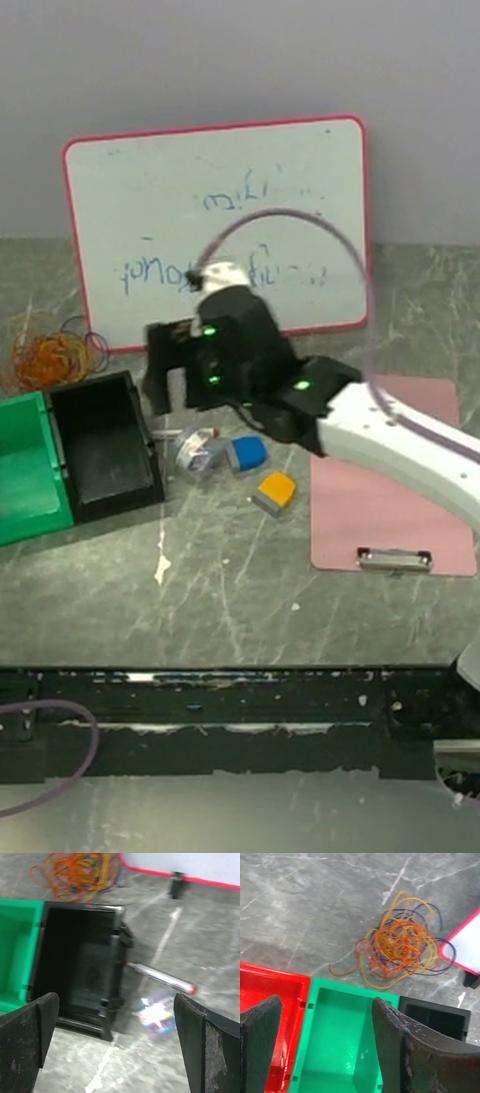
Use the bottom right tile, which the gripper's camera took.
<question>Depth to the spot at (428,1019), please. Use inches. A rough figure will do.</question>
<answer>16in</answer>
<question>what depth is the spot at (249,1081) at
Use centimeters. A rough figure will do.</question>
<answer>9cm</answer>
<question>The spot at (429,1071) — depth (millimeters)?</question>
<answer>62mm</answer>
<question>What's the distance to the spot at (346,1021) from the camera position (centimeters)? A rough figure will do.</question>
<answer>35cm</answer>
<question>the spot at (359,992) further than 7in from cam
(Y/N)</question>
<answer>Y</answer>
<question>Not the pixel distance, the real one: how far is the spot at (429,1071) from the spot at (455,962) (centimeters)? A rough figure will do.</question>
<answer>36cm</answer>
